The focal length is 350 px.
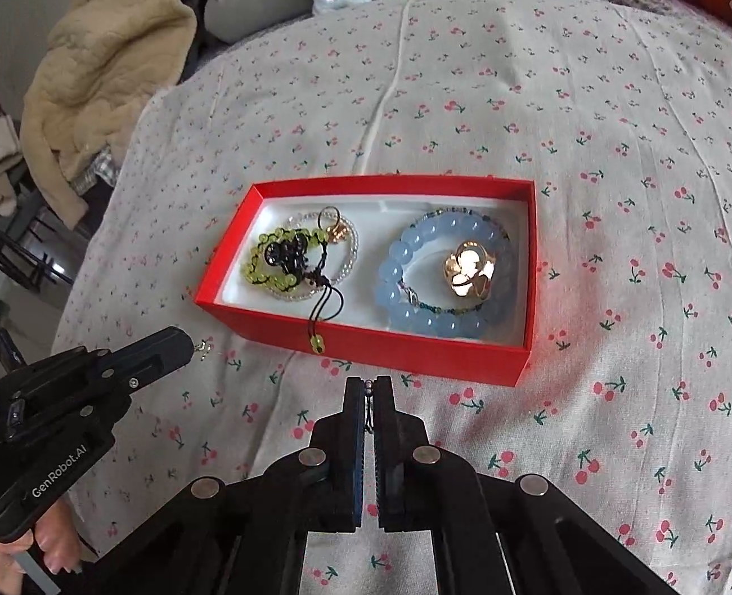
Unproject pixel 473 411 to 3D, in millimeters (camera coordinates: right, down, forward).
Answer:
(56, 60, 168)

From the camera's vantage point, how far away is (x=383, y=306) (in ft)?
0.539

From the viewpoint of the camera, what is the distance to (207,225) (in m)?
0.300

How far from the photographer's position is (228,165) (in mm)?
346

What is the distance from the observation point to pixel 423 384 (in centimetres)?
18.2

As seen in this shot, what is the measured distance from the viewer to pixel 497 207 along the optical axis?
0.554 feet

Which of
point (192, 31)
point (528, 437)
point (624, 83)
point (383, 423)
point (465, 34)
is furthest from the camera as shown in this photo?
point (192, 31)

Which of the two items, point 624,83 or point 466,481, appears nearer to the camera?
point 466,481

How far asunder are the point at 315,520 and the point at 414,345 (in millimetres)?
89

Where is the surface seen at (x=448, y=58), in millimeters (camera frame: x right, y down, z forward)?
(88, -258, 299)

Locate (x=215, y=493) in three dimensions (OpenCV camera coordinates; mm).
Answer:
(-34, 44, 63)

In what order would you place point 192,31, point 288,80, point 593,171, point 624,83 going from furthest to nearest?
1. point 192,31
2. point 288,80
3. point 624,83
4. point 593,171

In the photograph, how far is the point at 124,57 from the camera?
0.580 m

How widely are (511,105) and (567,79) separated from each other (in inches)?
3.63

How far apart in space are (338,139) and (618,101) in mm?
271

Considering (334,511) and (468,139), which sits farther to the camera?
(468,139)

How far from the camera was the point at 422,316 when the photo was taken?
0.515 feet

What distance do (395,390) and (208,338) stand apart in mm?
147

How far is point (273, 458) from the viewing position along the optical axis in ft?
0.598

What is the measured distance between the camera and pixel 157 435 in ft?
0.707

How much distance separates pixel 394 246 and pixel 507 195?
6.7cm

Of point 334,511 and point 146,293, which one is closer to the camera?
point 334,511

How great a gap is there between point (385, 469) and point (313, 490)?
18mm
